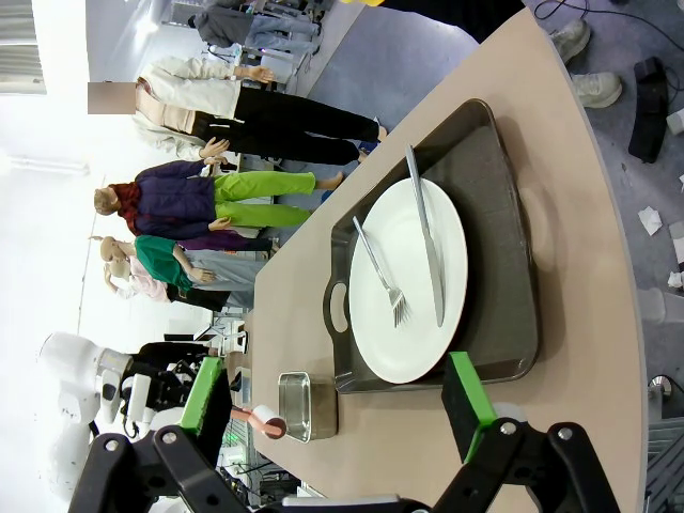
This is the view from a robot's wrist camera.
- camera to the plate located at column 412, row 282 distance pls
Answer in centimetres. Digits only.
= 47.3
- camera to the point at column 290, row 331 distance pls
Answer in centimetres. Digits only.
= 92.8
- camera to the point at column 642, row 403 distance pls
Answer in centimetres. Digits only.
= 20.8
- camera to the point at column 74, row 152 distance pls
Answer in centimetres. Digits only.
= 364.7
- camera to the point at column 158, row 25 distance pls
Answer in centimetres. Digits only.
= 343.1
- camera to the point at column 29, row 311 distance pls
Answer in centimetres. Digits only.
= 324.5
